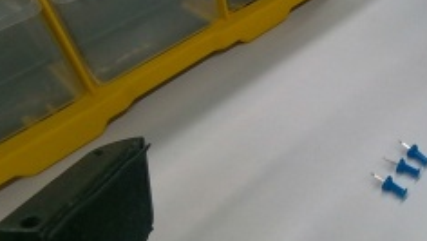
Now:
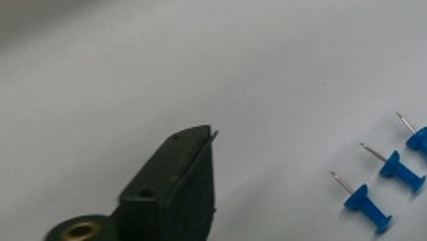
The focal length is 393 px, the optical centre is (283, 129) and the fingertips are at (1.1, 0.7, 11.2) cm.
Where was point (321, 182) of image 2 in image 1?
[366, 180]
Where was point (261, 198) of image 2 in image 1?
[337, 192]
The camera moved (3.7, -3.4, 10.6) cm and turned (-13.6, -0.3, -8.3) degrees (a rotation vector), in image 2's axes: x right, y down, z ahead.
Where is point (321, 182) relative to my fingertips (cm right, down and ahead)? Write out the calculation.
Same point in image 1: (366, 180)
Lens distortion: small
Without the rotation = (366, 180) rotated by (13.6, 0.3, 8.3) degrees = (366, 98)
Parallax in y = 98 - 182 = -84 px
Pixels from centre = 98 - 129 = -31 px
Depth = (focal length × move down - pixels from centre × move ahead) / parallax = (393 × (-3.4) - (-31) × 10.6) / (-84) = (-1336.2 - (-328.6)) / (-84) = -1007.6 / (-84) = 12.0 cm
Right of the camera = (x - centre x) × depth / focal length = (321 - 283) × 12.0 / 393 = 1.2 cm
Down from the camera = (y - centre y) × depth / focal length = (182 - 129) × 12.0 / 393 = 1.6 cm
From the fingertips = (right, down, depth) - fingertips = (1.2, 1.6, 12.0) - (1.1, 0.7, 11.2) = (0.1, 0.9, 0.8) cm
Between the fingers? maybe
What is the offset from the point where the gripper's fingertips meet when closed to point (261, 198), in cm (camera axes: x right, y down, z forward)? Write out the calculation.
Same point in image 1: (337, 192)
Lens distortion: small
Without the rotation = (337, 192) rotated by (13.6, 0.3, 8.3) degrees = (336, 106)
Parallax in y = 106 - 198 = -92 px
Pixels from centre = 106 - 129 = -23 px
Depth = (focal length × move down - pixels from centre × move ahead) / parallax = (393 × (-3.4) - (-23) × 10.6) / (-92) = (-1336.2 - (-243.8)) / (-92) = -1092.4 / (-92) = 11.9 cm
Right of the camera = (x - centre x) × depth / focal length = (261 - 283) × 11.9 / 393 = -0.7 cm
Down from the camera = (y - centre y) × depth / focal length = (198 - 129) × 11.9 / 393 = 2.1 cm
From the fingertips = (right, down, depth) - fingertips = (-0.7, 2.1, 11.9) - (1.1, 0.7, 11.2) = (-1.8, 1.4, 0.7) cm
Between the fingers? maybe
